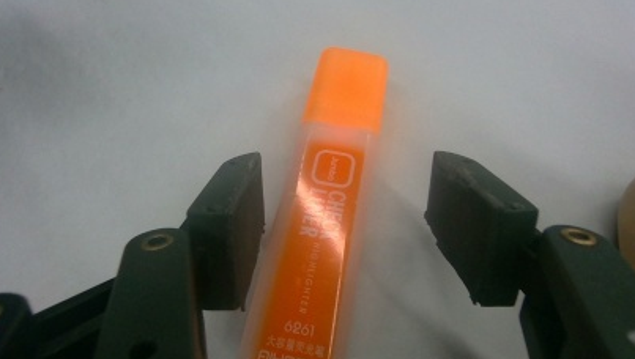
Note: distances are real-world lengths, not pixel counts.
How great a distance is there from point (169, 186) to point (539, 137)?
0.452 feet

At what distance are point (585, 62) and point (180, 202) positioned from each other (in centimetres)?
18.2

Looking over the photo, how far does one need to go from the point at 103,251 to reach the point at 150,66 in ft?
0.268

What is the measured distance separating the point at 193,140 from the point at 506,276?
108 millimetres

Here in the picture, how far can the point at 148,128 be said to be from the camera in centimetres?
13.0

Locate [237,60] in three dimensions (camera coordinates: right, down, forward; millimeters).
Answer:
(-35, -52, 150)

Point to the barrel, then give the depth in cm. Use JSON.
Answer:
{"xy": [336, 150], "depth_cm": 10.4}

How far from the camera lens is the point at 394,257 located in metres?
0.105

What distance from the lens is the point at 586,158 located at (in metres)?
0.125

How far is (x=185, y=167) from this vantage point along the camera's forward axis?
12.1 centimetres

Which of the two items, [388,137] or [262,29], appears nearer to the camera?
[388,137]

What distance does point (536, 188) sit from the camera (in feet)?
0.388

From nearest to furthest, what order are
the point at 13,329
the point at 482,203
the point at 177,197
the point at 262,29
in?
the point at 13,329 → the point at 482,203 → the point at 177,197 → the point at 262,29

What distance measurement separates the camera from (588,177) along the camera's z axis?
121mm

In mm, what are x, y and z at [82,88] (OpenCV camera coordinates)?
(-95, -37, 140)

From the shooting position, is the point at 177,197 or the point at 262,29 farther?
the point at 262,29

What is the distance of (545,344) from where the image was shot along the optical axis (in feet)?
0.206

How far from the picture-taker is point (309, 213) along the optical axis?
0.309 ft
